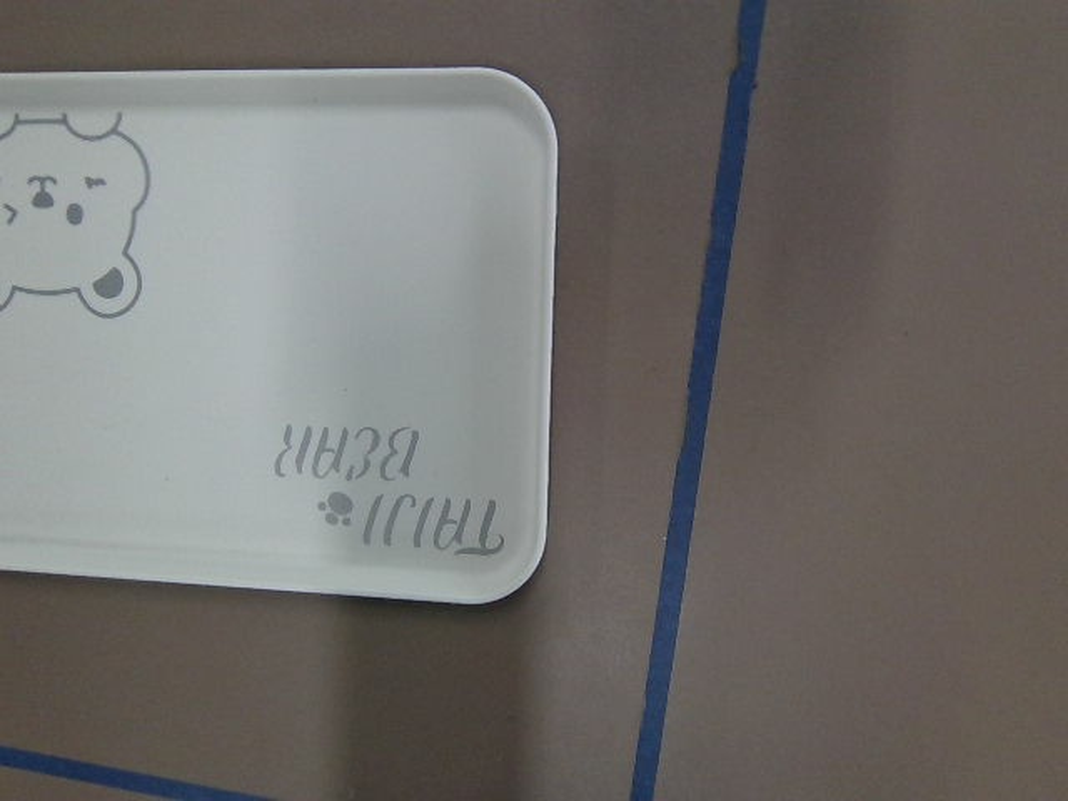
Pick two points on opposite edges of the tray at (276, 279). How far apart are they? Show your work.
Physical size ≈ 22.7 cm
Opposite edges: (277, 72), (277, 588)
Apparent size = 588 - 72 = 516 px
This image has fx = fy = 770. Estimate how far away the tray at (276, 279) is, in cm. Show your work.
Distance = focal length × physical size / apparent size = 770 × 22.7 / 516 = 33.9 cm
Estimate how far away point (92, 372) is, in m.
0.355
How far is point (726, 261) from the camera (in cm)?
32.2
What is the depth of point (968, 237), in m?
0.312
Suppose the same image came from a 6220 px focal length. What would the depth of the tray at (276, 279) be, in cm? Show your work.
Distance = focal length × physical size / apparent size = 6220 × 22.7 / 516 = 273.6 cm
